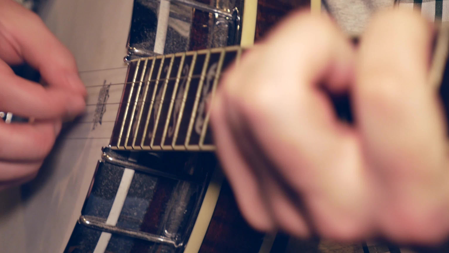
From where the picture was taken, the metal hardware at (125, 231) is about 8.6 inches away.
